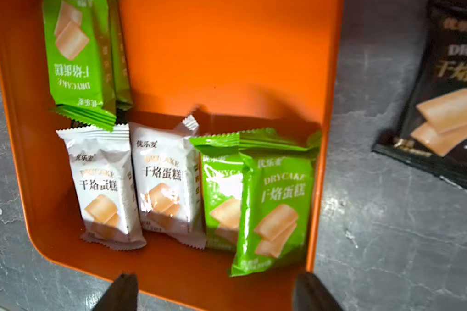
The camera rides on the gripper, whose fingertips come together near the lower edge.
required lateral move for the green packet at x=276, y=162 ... Right
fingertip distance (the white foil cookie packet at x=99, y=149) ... 14.4 centimeters
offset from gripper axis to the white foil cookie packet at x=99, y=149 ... Left: 7.9 centimeters; down: 2.5 centimeters
